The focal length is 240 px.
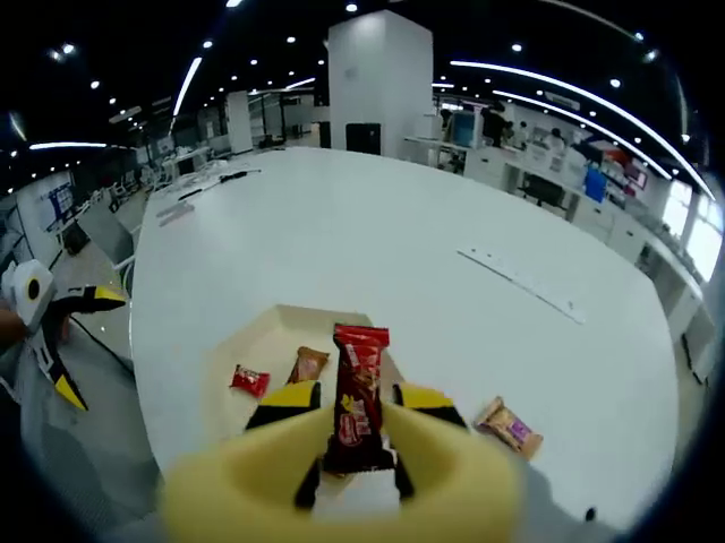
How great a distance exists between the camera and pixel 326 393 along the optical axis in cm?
22.1

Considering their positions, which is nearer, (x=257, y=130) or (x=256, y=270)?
(x=256, y=270)

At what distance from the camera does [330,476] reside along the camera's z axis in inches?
5.68

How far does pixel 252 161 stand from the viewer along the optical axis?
1275mm

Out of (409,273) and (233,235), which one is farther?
(233,235)

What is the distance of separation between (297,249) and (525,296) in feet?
1.373

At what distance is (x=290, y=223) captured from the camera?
526 mm

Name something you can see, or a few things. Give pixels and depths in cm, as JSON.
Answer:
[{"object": "small red packet", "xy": [249, 380], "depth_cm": 21.6}, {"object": "brown packet", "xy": [306, 364], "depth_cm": 23.1}, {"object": "beige hexagonal tray", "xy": [253, 336], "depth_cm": 25.7}, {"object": "long red snack packet", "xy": [360, 353], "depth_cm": 13.2}]

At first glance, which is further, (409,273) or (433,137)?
(433,137)

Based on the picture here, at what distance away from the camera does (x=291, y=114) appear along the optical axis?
4981 millimetres

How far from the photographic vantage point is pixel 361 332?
0.143 meters

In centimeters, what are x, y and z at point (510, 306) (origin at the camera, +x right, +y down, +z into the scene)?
(23.8, 4.2, 31.5)

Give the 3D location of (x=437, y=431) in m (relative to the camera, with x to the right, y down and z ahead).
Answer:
(0.026, 0.049, 0.062)

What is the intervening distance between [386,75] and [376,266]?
281.5cm

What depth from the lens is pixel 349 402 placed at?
111 millimetres

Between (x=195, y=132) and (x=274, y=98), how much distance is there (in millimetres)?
2253

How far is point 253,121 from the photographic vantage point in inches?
186.26

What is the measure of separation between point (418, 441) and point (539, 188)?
10.907 feet
